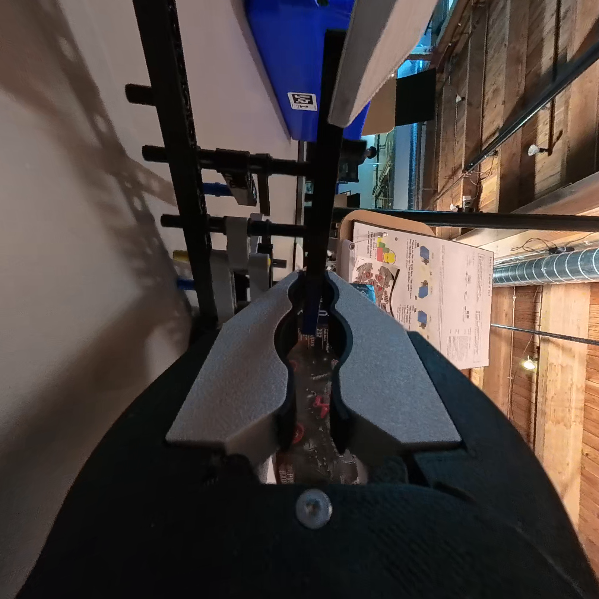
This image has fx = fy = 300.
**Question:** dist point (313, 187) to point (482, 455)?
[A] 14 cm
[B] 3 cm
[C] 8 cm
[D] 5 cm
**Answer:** C

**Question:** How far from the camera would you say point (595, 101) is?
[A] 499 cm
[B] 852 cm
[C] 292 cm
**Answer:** C

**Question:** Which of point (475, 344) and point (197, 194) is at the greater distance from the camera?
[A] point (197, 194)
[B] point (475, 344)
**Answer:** B

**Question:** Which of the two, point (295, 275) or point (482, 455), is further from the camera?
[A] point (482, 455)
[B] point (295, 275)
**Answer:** B

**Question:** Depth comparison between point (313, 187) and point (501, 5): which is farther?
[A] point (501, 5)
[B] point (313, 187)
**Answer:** A

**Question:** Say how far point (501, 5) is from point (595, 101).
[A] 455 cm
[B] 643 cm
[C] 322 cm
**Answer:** C

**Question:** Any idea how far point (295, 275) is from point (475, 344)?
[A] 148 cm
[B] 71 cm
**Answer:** B

